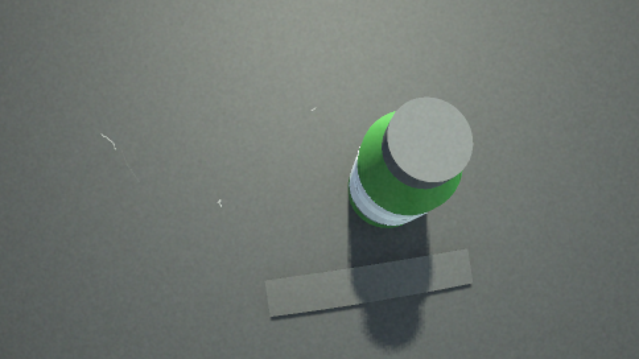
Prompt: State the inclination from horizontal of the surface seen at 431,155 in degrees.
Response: 0

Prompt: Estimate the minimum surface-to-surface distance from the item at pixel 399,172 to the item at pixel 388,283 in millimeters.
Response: 18

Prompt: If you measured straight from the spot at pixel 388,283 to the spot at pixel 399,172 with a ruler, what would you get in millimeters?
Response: 98

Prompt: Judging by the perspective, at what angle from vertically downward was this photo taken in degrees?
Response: 11

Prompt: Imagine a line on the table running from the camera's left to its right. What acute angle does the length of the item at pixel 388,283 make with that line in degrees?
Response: 8

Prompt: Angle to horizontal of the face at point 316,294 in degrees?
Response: 0

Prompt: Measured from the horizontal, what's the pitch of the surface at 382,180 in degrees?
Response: 67

